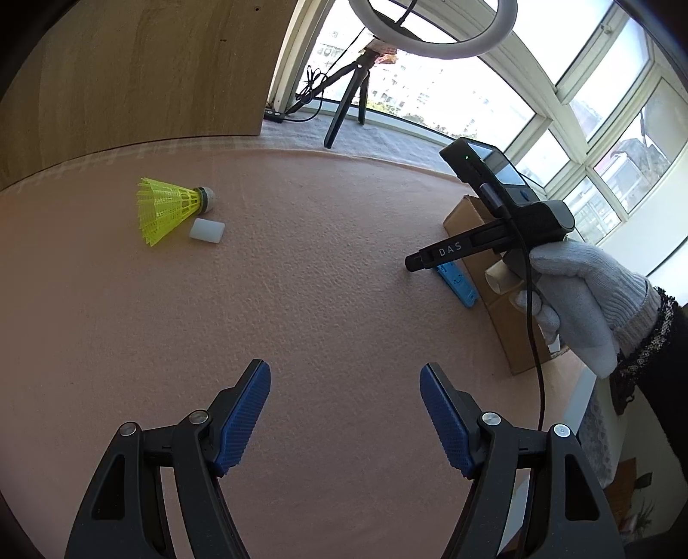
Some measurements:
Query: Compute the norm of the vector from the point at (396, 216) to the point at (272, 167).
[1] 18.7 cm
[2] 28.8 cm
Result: [1]
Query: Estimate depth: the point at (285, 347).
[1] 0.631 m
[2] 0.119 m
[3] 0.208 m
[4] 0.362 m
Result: [3]
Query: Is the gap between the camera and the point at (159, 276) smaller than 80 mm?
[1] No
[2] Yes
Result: [1]
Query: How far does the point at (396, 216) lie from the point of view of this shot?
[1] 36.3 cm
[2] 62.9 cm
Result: [1]
